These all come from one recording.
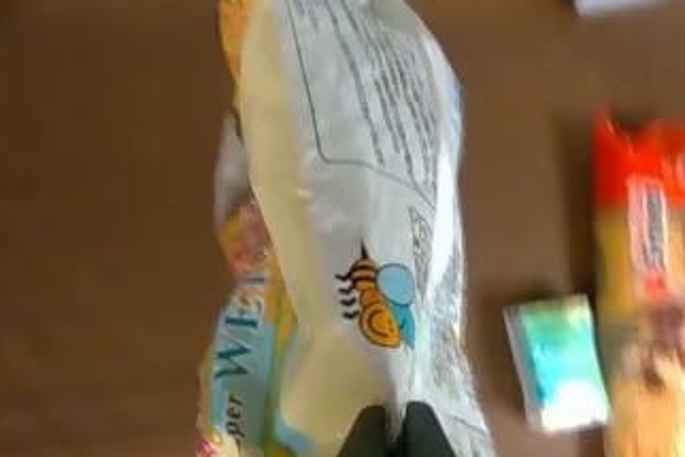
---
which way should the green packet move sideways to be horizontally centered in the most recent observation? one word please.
Left
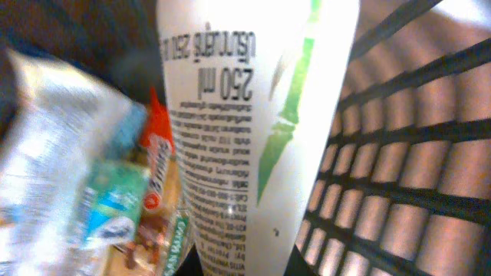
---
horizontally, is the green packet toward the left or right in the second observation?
Left
